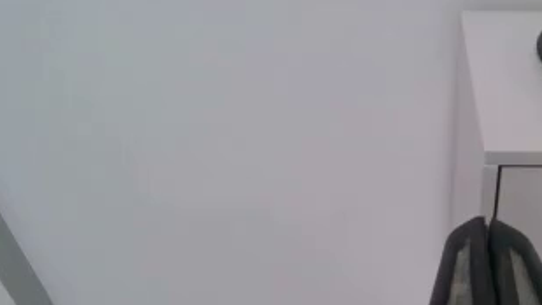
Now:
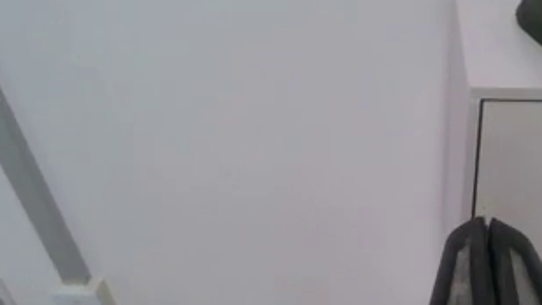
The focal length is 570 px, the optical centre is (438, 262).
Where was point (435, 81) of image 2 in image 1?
[439, 113]
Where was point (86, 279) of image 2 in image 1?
out of view
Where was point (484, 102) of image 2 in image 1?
[503, 168]
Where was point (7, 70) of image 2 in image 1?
out of view
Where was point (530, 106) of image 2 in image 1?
out of view
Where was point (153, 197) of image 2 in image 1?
[126, 239]
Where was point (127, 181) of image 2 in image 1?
[96, 222]
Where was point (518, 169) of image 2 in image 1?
out of view
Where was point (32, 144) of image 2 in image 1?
out of view
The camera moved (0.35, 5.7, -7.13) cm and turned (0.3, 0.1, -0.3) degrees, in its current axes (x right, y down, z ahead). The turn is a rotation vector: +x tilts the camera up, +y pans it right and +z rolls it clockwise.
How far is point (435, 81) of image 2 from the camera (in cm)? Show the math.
Same point in image 1: (439, 113)
Lens distortion: small
Without the rotation = (439, 113) rotated by (-0.3, -0.1, 0.3) degrees = (439, 116)
Parallax in y = 116 - 81 = 35 px
Pixels from centre = 116 - 262 = -146 px
Depth = (focal length * move down - pixels from centre * move ahead) / parallax = (570 * 5.7 - (-146) * (-7.13)) / 35 = (3249 - 1040.98) / 35 = 2208.02 / 35 = 63.1 cm
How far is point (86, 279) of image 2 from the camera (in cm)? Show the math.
Same point in image 1: out of view, so can't triangulate
Depth by eye ~ 77.7 cm
